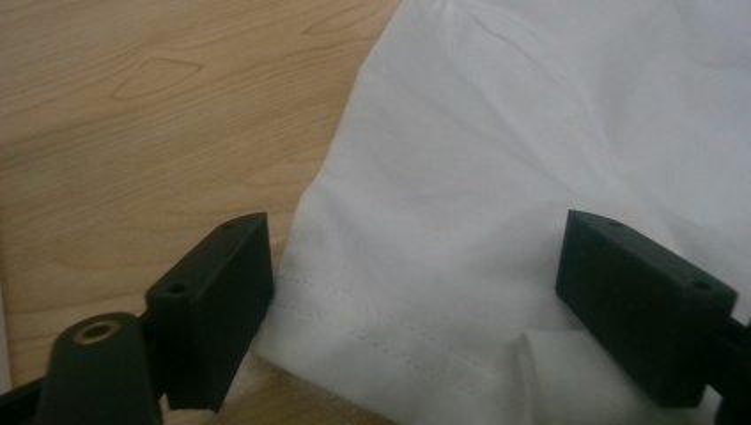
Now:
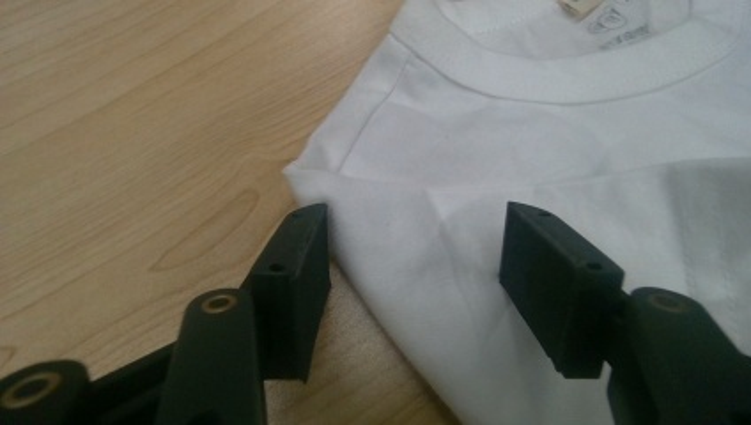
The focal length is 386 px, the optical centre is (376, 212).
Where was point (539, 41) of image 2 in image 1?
out of view
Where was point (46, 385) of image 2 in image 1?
on the gripper
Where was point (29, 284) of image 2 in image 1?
[211, 30]
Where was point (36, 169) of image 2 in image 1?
out of view
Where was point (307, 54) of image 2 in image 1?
out of view
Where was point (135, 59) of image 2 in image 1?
out of view
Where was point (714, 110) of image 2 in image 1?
out of view
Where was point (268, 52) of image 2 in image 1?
out of view
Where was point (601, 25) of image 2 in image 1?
out of view
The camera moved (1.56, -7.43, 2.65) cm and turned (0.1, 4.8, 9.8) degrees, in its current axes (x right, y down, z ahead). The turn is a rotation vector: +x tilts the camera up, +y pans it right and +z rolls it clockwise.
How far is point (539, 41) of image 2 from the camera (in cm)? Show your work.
In image 1: out of view, so can't triangulate
Depth ≈ 14.5 cm
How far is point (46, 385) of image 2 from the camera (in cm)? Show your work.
In image 1: it moves with the camera, so can't triangulate
Depth ≈ 5.1 cm
